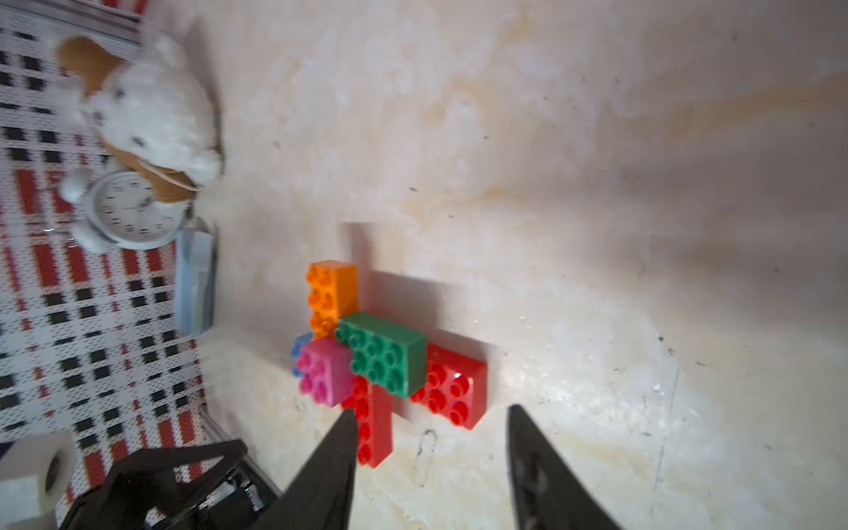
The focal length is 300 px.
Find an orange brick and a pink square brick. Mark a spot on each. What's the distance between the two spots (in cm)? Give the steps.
Orange brick: at (331, 277), depth ≈ 20.1 cm
Pink square brick: at (325, 359), depth ≈ 18.8 cm
Gap in the image plane ≈ 4.8 cm
Depth gap = 20.1 - 18.8 = 1.3 cm
Straight-line distance = √(gap in the image plane² + depth gap²) = √(4.8² + 1.3²) = 5.0 cm
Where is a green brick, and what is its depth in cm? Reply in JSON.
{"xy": [390, 348], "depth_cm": 17.4}
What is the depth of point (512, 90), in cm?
14.9
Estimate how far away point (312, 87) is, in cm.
24.8
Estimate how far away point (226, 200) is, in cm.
39.9
